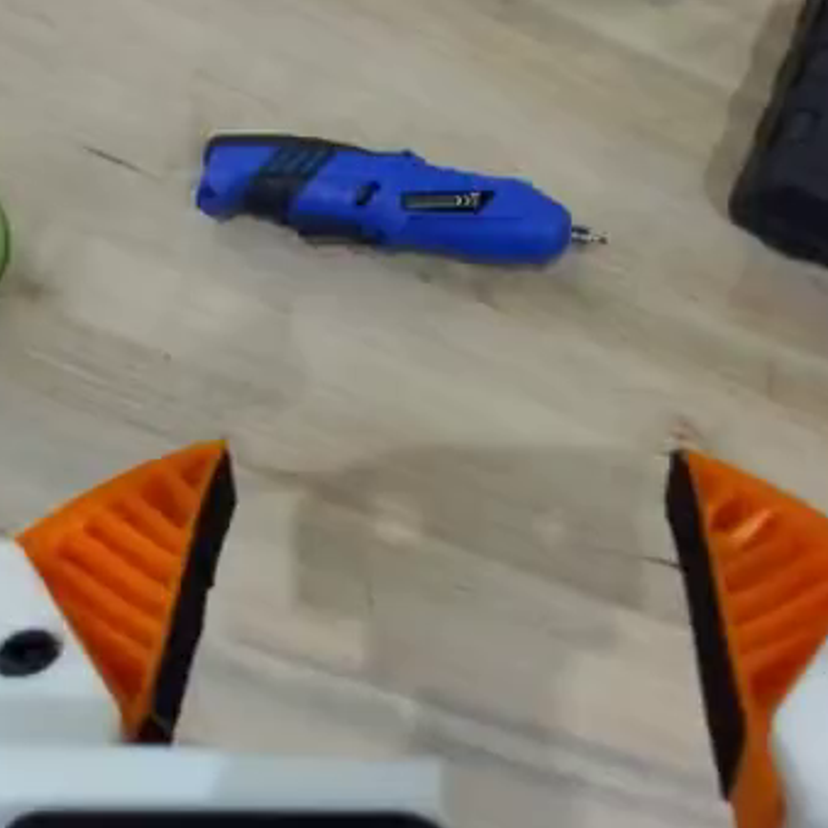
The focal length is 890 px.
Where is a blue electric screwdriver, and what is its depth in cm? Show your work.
Pixel: (348, 194)
Edges: (394, 248), (408, 151)
Size in pixels = √((408 - 394)² + (248 - 151)²) = 98 px
True size ≈ 5.4 cm
Distance = focal length × true size / size in pixels = 890 × 5.4 / 98 = 49.0 cm
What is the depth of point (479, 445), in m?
0.517
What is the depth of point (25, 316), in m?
0.487
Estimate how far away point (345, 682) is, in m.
0.499
